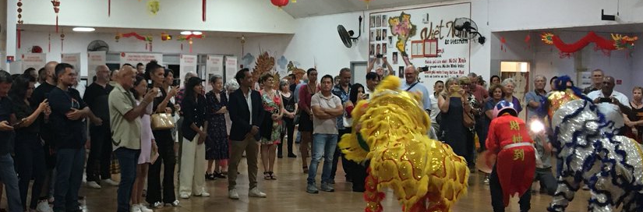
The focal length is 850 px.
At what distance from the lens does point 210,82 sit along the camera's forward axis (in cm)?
935

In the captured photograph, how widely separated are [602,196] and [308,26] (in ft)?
49.5

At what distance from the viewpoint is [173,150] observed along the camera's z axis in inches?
336

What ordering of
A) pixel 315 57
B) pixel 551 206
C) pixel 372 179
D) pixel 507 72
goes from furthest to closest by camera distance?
pixel 315 57
pixel 507 72
pixel 551 206
pixel 372 179

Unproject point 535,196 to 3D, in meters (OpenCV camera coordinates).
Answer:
(2.52, 1.06, 10.11)

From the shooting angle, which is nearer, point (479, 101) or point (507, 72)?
point (479, 101)

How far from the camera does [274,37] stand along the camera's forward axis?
23.3 meters

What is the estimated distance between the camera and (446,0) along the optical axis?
17.5 meters

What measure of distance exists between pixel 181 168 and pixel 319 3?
12.1m

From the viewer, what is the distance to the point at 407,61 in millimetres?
18294

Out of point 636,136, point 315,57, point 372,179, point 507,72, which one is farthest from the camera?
point 315,57

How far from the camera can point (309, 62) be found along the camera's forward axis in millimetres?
21960

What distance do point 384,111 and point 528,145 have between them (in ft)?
4.61

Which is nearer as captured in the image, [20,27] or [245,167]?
[245,167]

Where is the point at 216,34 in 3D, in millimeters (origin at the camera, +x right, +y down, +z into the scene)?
(-2823, -1913, 22808)

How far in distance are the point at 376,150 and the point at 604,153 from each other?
81.7 inches

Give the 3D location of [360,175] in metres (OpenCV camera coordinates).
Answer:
(0.46, 0.82, 10.03)

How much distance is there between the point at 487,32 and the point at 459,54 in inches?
35.0

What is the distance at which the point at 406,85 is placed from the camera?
10179 mm

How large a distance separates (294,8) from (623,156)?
592 inches

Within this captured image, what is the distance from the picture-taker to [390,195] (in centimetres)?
982

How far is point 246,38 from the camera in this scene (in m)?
24.2

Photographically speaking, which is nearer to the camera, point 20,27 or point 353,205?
point 353,205
